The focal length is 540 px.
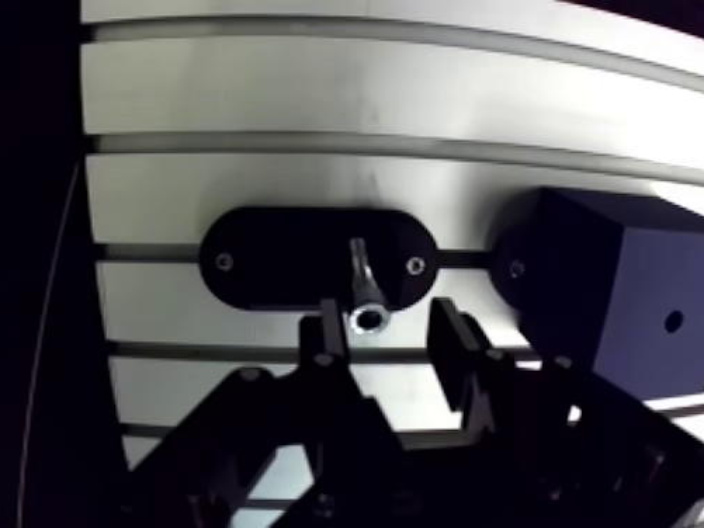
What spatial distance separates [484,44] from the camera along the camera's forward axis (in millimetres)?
223

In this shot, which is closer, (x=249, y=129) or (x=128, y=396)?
(x=249, y=129)

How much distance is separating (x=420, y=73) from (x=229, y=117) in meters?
0.083

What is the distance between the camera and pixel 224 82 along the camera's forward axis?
0.211 m

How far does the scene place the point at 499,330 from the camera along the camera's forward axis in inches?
10.38

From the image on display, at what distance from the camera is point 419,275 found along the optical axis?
0.236m

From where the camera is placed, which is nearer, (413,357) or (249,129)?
(249,129)

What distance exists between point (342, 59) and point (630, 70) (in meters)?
0.146

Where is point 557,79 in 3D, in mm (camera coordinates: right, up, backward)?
(96, 84, -225)

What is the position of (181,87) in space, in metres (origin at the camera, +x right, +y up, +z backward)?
(-0.070, 0.074, -0.209)

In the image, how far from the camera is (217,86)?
21.1 centimetres

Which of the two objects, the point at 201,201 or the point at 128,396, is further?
the point at 128,396

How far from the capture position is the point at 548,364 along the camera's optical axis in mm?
138

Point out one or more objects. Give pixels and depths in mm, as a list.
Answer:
- dark block (627, 302): 184 mm
- table (402, 100): 221 mm
- black oval holder (260, 260): 223 mm

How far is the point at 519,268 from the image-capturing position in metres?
0.242

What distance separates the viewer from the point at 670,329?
0.635 feet

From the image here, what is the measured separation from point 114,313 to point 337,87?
14.6cm

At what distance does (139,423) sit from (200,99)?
168 mm
